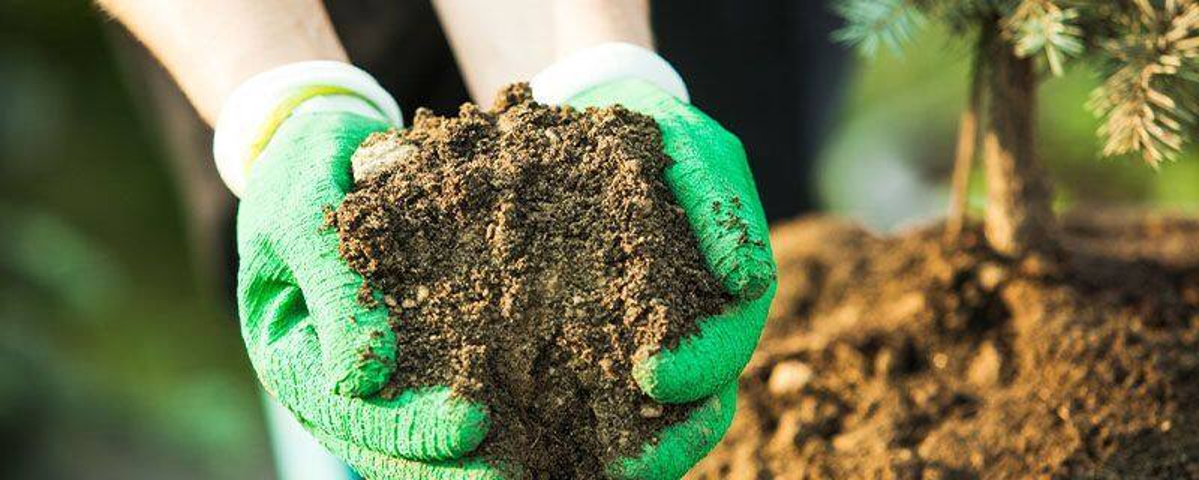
How much is the width of the tree trunk near (1013, 158)?

2.8 centimeters.

i need the depth for the tree trunk near (1013, 158)

81.9 centimeters.

